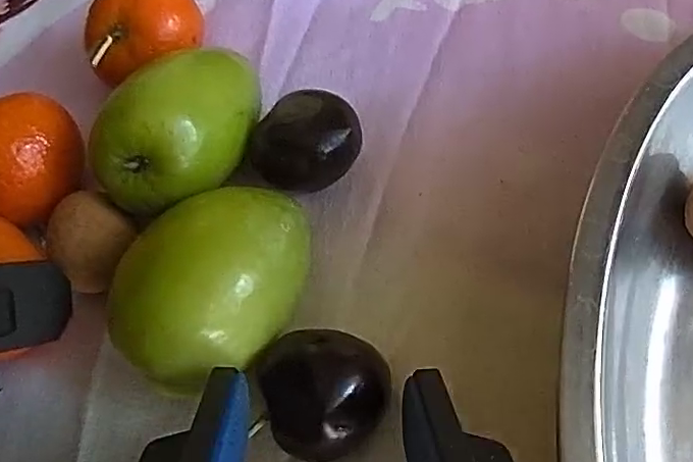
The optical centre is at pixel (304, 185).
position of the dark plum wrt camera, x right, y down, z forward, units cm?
0.2, 3.4, 12.0
